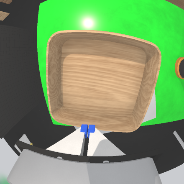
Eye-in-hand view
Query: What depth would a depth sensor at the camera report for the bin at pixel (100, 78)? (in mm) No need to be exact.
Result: About 292 millimeters.
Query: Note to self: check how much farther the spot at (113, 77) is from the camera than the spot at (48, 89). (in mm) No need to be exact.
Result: Estimated 49 millimeters.
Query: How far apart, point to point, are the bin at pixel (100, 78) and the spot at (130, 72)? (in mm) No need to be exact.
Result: approx 101 millimeters
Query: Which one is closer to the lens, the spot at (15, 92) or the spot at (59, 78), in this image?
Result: It's the spot at (59, 78).
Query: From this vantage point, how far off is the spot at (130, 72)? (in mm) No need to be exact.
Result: Maybe 271 millimeters.
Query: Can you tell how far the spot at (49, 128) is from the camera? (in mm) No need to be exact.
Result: I'd say 1364 millimeters.
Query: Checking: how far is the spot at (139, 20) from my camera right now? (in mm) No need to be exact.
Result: About 204 millimeters from the camera.
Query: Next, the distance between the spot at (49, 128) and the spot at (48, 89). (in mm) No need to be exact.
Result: The distance is about 1431 millimeters.
